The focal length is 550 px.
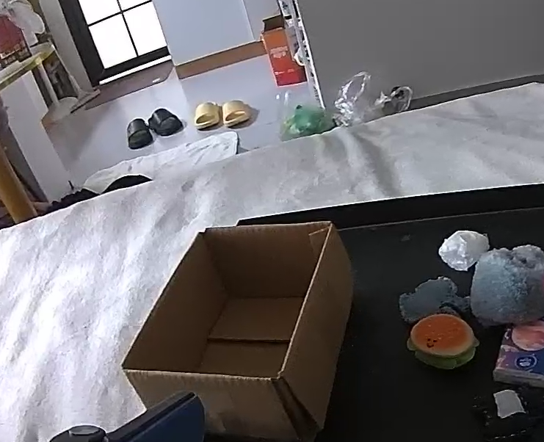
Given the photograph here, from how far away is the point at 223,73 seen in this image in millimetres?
2718

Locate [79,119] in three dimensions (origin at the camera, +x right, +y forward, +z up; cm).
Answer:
(-110.8, 294.8, 58.0)

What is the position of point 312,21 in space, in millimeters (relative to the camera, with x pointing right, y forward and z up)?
(105, 1595, 610)

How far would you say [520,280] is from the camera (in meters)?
0.394

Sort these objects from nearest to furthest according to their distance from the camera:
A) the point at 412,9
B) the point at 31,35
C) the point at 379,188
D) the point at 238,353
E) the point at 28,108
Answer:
the point at 238,353 < the point at 379,188 < the point at 31,35 < the point at 412,9 < the point at 28,108

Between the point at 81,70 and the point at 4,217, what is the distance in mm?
2051

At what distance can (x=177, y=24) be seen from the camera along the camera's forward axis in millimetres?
2744

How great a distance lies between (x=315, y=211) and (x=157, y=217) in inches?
11.54

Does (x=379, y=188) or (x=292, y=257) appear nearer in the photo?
(x=292, y=257)

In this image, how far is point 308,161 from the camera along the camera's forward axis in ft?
2.675

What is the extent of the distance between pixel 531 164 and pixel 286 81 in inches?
69.22

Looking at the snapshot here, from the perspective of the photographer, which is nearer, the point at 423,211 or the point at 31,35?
the point at 423,211

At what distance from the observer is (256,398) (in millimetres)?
373

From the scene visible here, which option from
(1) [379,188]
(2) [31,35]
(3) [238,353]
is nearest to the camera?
(3) [238,353]

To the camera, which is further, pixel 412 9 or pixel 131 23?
pixel 131 23

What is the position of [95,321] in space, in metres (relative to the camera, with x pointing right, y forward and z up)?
(-0.226, 0.660, -0.121)

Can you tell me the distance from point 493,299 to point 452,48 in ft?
4.672

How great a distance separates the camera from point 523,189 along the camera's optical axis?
1.803 feet

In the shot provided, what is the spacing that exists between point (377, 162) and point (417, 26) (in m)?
1.034

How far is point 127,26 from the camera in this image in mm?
3185

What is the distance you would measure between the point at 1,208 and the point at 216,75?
1.493m

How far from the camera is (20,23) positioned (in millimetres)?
1174

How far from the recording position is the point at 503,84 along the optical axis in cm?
168.9
